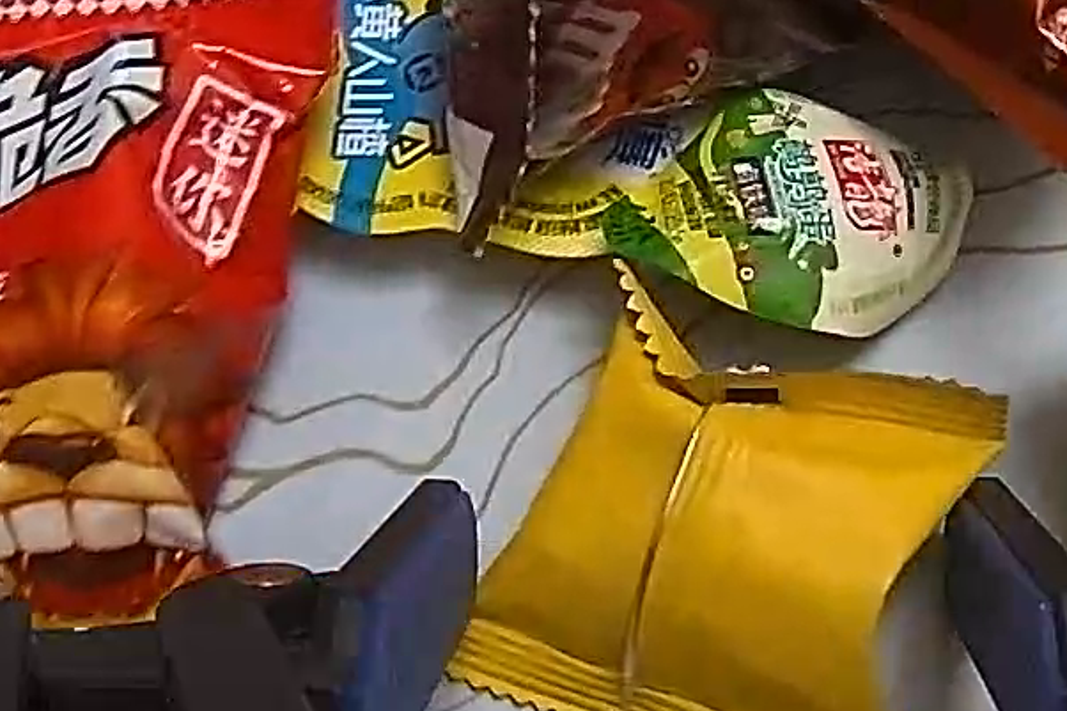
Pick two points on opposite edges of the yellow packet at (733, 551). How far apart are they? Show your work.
Actual size ≈ 4.2 cm
Endpoints: (541, 486), (887, 603)
Size in the image = √((887 − 541)² + (603 − 486)²) = 365 px
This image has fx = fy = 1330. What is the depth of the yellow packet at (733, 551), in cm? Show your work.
Depth = focal length × actual size / size in the image = 1330 × 4.2 / 365 = 15.3 cm
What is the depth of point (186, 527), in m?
0.14
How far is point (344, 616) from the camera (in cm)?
10.5
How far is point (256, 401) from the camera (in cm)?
17.5
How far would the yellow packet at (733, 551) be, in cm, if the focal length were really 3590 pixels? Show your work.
Depth = focal length × actual size / size in the image = 3590 × 4.2 / 365 = 41.3 cm
